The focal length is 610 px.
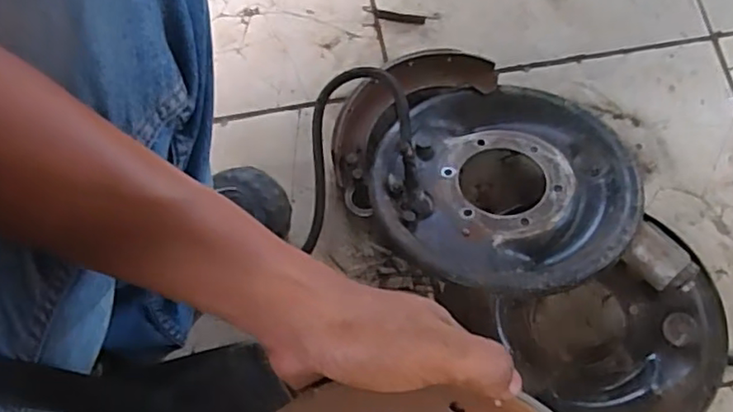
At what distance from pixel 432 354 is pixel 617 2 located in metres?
0.670

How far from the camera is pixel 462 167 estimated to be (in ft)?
2.332

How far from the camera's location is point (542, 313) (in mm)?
671

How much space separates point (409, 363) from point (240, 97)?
21.59 inches

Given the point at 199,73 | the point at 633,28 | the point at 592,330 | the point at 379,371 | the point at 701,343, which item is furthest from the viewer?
the point at 633,28

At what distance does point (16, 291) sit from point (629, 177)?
22.20 inches

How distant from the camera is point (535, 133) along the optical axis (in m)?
0.708

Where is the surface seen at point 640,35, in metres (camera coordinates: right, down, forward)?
(0.335, -0.206, 0.783)

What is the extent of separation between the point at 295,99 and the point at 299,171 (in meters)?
0.094

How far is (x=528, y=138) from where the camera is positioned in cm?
69.4

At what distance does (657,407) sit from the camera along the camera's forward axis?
58.6 centimetres

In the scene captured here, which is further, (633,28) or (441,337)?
(633,28)

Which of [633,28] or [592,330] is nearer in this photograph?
[592,330]

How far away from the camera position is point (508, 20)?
0.792m

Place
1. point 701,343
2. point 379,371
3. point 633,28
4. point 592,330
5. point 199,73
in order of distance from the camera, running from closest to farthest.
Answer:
point 379,371
point 199,73
point 701,343
point 592,330
point 633,28

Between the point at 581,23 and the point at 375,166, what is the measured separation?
0.333m

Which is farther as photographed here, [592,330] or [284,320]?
[592,330]

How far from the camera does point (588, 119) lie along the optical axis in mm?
692

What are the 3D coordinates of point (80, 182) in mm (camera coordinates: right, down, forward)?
(-122, -9, 258)

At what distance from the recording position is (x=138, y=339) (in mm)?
536

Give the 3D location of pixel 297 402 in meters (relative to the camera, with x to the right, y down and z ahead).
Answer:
(-0.034, 0.096, 0.293)

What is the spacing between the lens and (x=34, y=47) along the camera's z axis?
0.976ft

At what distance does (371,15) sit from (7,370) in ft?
1.972
